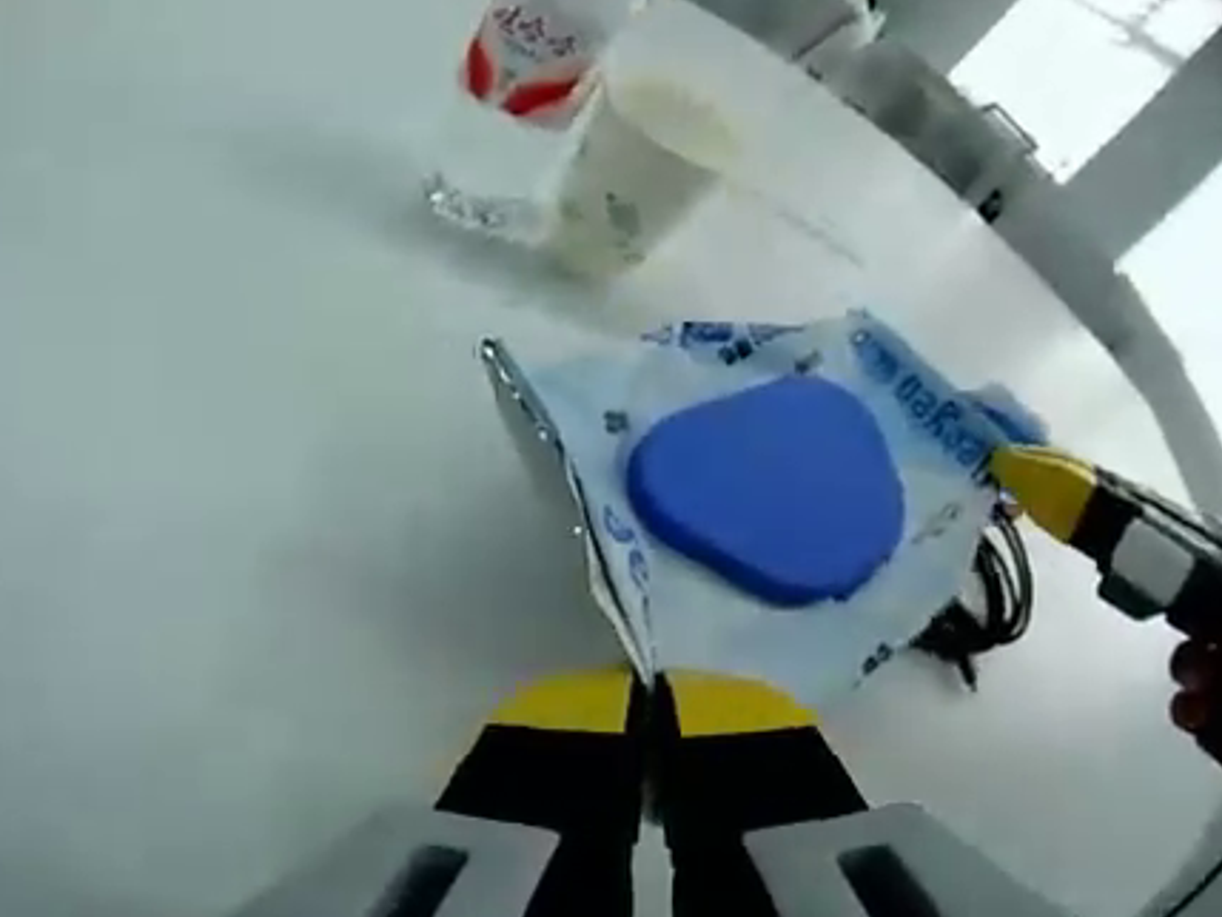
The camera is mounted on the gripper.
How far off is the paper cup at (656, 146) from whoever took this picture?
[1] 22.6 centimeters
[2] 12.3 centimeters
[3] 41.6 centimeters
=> 1
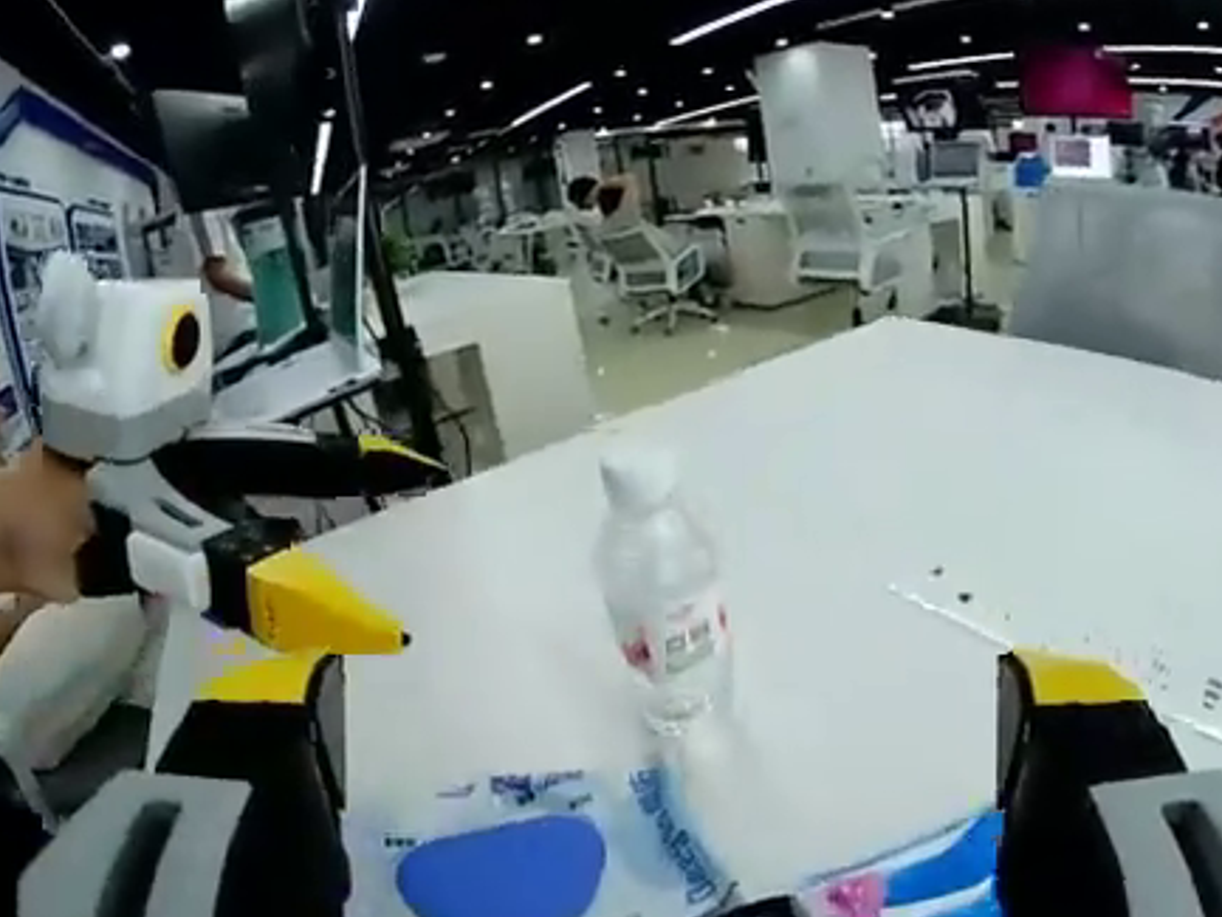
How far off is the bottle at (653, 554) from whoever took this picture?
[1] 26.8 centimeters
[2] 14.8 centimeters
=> 1
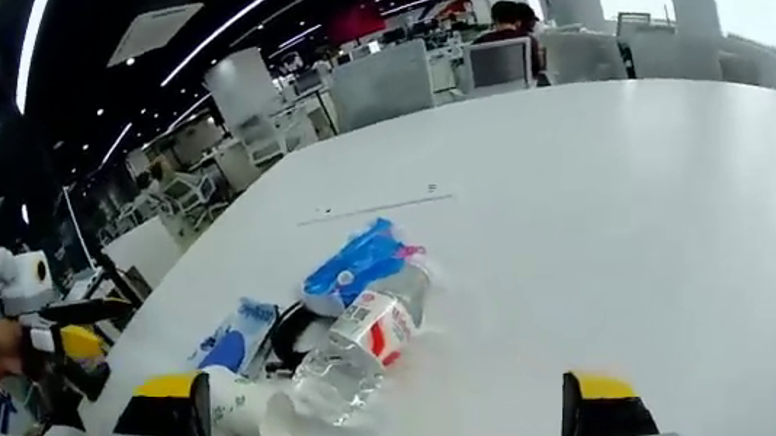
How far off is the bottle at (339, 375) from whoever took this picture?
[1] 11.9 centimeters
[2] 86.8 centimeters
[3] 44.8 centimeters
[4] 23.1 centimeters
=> 4
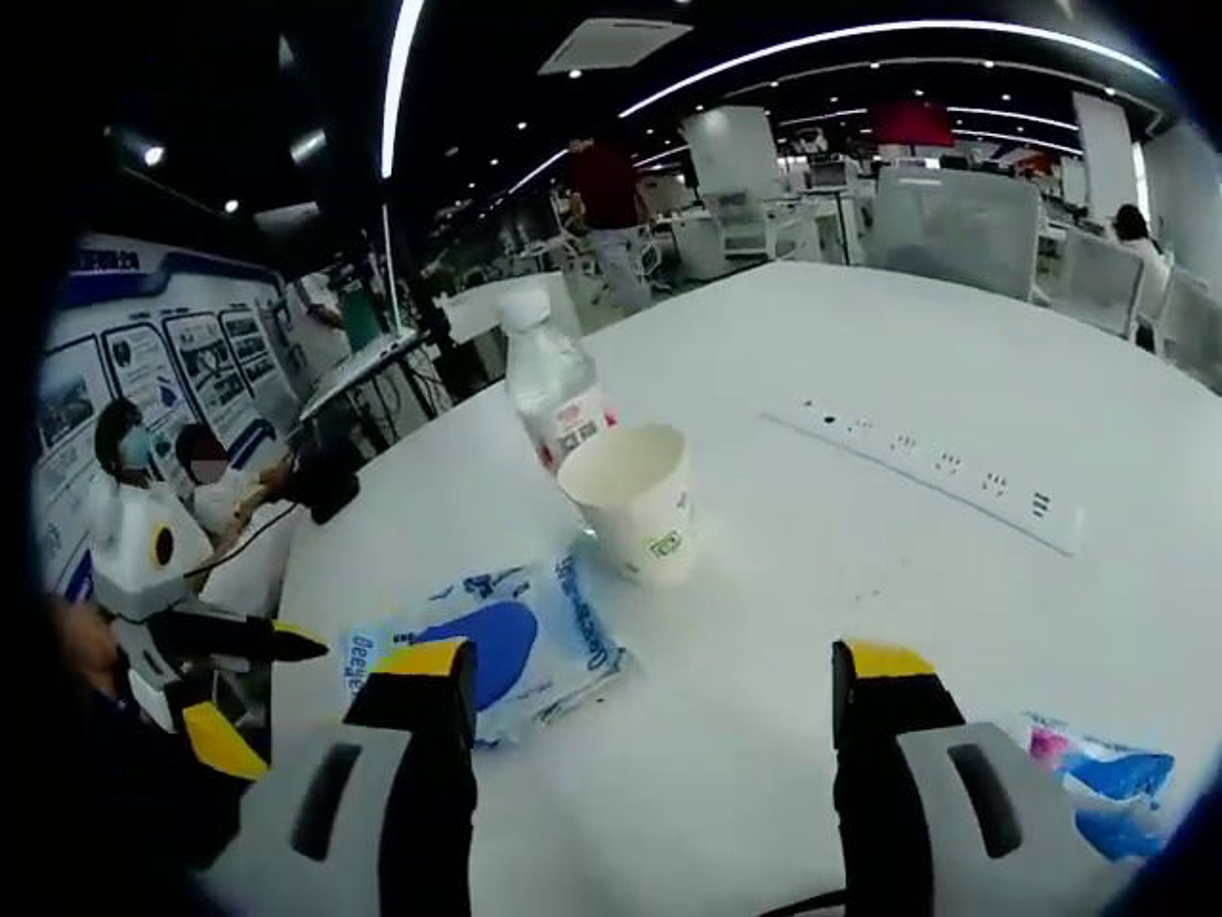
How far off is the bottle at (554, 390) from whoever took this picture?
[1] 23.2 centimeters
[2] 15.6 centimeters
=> 1
